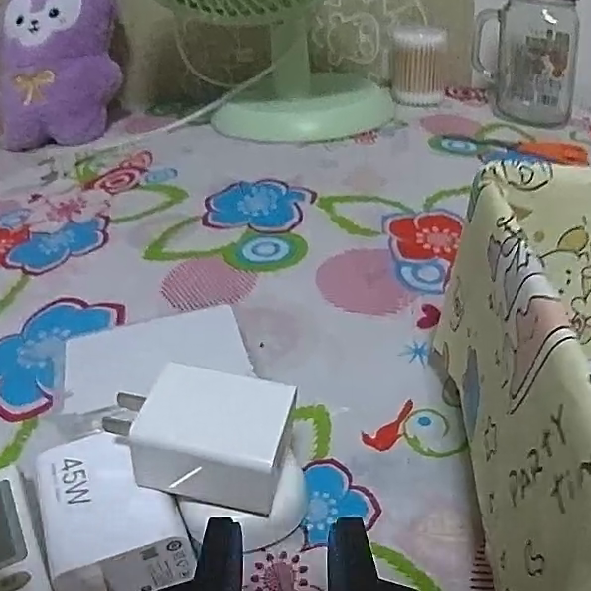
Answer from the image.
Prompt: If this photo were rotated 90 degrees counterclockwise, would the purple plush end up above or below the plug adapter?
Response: below

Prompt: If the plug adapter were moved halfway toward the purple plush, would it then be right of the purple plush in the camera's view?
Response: yes

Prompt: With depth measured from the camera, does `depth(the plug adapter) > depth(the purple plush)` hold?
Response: no

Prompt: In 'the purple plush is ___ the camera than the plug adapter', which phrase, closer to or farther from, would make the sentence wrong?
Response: closer to

